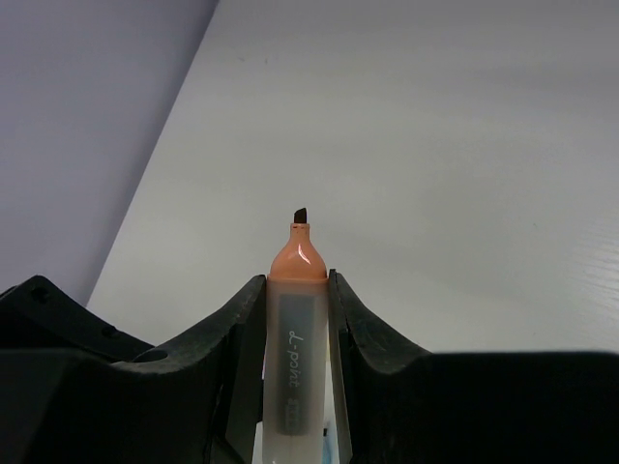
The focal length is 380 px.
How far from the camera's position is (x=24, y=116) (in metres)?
0.49

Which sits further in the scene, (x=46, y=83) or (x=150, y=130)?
(x=150, y=130)

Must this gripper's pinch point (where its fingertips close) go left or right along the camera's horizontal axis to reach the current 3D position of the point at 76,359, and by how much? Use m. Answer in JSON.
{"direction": "left", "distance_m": 0.016}

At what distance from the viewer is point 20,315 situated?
0.15 m

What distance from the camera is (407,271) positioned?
31.6cm

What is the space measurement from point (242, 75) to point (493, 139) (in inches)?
14.18

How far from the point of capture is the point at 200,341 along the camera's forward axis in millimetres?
84

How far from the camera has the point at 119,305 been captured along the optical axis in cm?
54.4

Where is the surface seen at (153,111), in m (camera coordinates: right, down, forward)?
(-0.252, -0.196, 0.605)

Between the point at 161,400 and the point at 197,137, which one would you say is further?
the point at 197,137

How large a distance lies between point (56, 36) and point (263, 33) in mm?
268

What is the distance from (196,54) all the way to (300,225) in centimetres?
58.9

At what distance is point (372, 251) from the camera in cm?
33.9

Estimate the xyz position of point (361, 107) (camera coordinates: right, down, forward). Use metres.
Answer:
(0.051, -0.131, 0.393)

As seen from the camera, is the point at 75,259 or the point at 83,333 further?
the point at 75,259

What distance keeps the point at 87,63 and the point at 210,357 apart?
597 millimetres

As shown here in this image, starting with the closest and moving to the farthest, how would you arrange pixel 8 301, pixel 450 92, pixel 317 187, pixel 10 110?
pixel 8 301, pixel 450 92, pixel 317 187, pixel 10 110

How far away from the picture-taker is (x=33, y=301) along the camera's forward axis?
0.16 metres

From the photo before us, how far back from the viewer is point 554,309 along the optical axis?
250 millimetres

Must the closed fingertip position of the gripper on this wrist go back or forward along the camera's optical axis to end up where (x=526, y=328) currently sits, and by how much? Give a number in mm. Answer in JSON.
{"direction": "forward", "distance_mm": 107}

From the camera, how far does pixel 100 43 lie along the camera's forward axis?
20.74 inches

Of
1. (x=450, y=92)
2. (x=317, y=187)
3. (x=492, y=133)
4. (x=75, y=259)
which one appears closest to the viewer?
(x=492, y=133)

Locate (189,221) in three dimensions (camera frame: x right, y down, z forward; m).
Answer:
(-0.161, -0.017, 0.504)

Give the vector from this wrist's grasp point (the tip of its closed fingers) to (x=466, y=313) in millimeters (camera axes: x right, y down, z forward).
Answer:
(120, 39, 132)

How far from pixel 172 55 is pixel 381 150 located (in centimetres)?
42.5

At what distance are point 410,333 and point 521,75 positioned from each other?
0.23m

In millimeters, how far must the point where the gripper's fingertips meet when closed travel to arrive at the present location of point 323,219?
234
